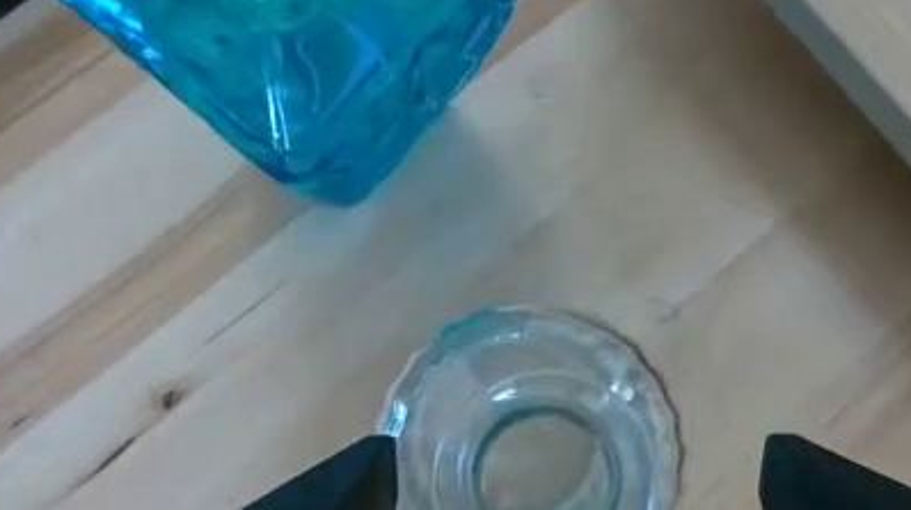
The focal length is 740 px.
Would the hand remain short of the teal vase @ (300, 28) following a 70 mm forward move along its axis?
No
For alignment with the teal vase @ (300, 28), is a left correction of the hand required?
Yes
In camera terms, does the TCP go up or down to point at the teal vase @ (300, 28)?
I'd say up.
